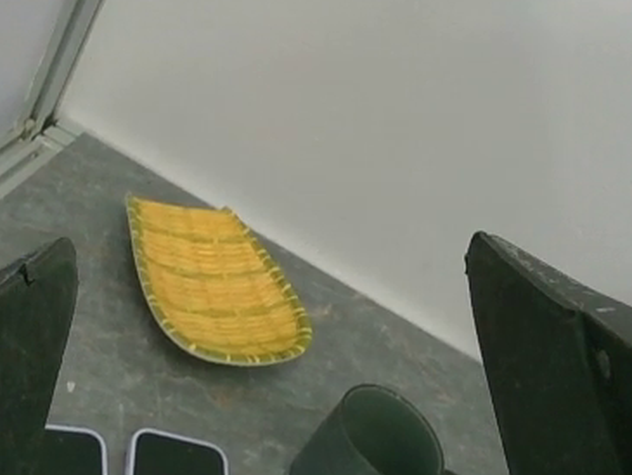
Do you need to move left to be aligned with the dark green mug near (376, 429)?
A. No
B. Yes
A
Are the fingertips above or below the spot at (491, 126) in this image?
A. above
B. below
B
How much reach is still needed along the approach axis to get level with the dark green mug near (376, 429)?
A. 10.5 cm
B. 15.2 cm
A
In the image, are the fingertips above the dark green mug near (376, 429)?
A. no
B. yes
B
